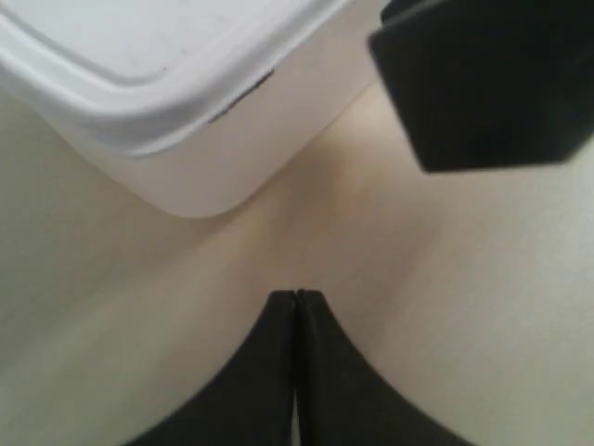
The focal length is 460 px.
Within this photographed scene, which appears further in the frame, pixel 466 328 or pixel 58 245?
pixel 58 245

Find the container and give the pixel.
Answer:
(159,65)

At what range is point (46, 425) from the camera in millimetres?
136

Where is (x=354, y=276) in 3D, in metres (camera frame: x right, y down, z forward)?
(0.019, 0.024, 0.147)

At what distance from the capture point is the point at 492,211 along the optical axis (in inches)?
6.03

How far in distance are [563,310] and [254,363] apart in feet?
0.333

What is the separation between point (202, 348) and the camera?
5.58 inches

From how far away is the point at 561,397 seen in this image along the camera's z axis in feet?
0.407

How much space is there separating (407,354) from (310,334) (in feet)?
0.180

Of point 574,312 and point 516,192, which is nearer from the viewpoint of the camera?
point 574,312

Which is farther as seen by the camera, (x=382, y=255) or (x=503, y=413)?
(x=382, y=255)

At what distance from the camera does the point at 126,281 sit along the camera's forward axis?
156mm

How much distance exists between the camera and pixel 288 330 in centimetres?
9.3

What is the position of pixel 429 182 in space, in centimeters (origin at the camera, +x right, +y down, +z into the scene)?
(4.7, -0.7, 16.1)

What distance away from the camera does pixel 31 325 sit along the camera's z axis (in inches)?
5.99

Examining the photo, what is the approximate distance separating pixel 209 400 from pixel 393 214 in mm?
103

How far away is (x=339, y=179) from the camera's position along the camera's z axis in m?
0.166

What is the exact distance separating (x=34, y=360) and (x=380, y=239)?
0.386ft
